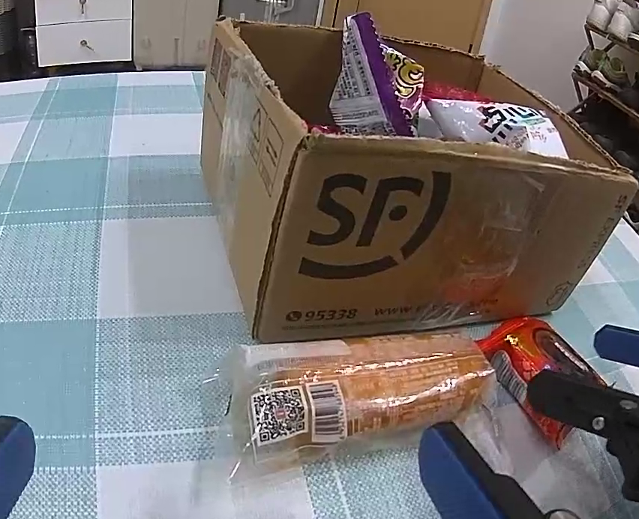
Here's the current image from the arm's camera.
Looking at the orange wrapped roll at x=360, y=393 and the spot at x=18, y=433, the camera sits closer to the spot at x=18, y=433.
Relative to the camera, the spot at x=577, y=97 sits at a depth of 237.7 centimeters.
The range from the camera to the spot at x=225, y=164 is 28.3 centimeters.
The camera's distance to the spot at x=42, y=352 comes out to 20.5 centimeters.
The distance from the orange wrapped roll at x=360, y=393 to the spot at x=370, y=279 is 5.9 centimeters.
From the viewpoint of this photo, the spot at x=530, y=113 is 27.2 centimeters away.
In the depth comparison of the spot at x=404, y=4 and the spot at x=370, y=279, the closer one is the spot at x=370, y=279.
A straight line from the spot at x=577, y=97 to the spot at x=42, y=352 would be 297.2 centimeters long.
